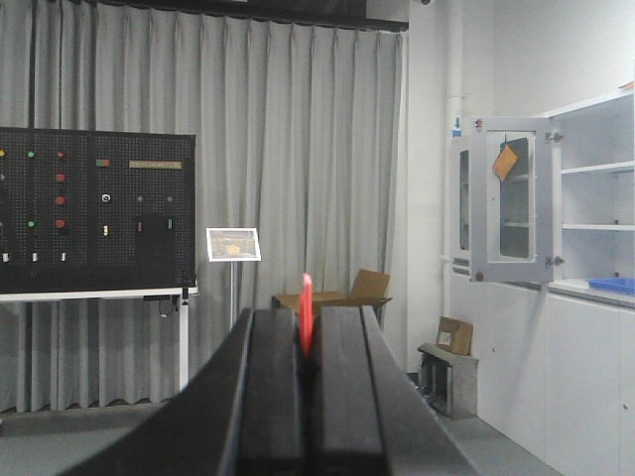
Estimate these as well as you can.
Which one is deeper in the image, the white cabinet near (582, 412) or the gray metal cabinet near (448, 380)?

gray metal cabinet

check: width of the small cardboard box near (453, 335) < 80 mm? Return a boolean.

false

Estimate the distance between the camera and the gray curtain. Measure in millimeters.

3297

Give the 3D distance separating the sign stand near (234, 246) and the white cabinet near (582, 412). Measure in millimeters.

1837

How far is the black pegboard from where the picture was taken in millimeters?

2323

